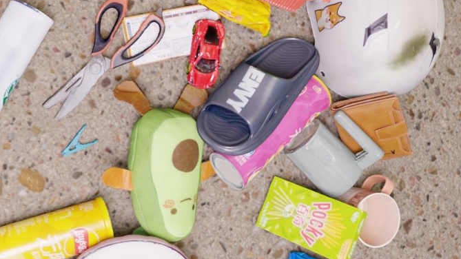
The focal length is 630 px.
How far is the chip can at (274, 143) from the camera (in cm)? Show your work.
Opposite edges: (218, 176), (329, 91)
True size parallel to the image plane ≈ 21.5 cm
Size in the image = sqrt((329 - 218)^2 + (176 - 91)^2) = 140 px
Distance = focal length * true size / size in the image = 630 * 21.5 / 140 = 96.8 cm
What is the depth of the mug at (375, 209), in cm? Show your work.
Opposite edges: (362, 183), (391, 241)
True size parallel to the image plane ≈ 10.4 cm
Size in the image = sqrt((391 - 362)^2 + (241 - 183)^2) = 65 px
Distance = focal length * true size / size in the image = 630 * 10.4 / 65 = 100.8 cm
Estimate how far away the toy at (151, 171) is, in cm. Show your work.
Opposite edges: (186, 84), (186, 237)
True size parallel to the image plane ≈ 22.4 cm
Size in the image = 237 - 84 = 153 px
Distance = focal length * true size / size in the image = 630 * 22.4 / 153 = 92.2 cm
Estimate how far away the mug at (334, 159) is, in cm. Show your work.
Opposite edges: (299, 133), (353, 187)
True size parallel to the image plane ≈ 12.0 cm
Size in the image = sqrt((353 - 299)^2 + (187 - 133)^2) = 76 px
Distance = focal length * true size / size in the image = 630 * 12.0 / 76 = 99.5 cm
